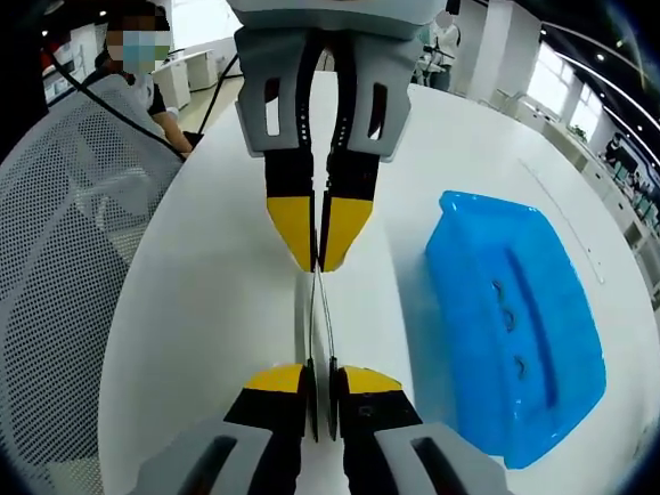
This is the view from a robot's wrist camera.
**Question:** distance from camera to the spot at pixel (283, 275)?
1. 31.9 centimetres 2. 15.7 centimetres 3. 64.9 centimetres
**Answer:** 2

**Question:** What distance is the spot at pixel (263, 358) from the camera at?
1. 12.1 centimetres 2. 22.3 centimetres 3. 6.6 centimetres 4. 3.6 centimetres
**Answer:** 1

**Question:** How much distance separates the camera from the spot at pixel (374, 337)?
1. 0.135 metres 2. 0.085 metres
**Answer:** 1

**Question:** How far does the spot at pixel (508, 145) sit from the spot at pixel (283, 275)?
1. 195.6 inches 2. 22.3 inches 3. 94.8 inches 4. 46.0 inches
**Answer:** 2

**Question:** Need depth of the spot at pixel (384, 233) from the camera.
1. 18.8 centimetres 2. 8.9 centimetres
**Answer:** 1

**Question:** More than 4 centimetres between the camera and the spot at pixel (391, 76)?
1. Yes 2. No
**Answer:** 1

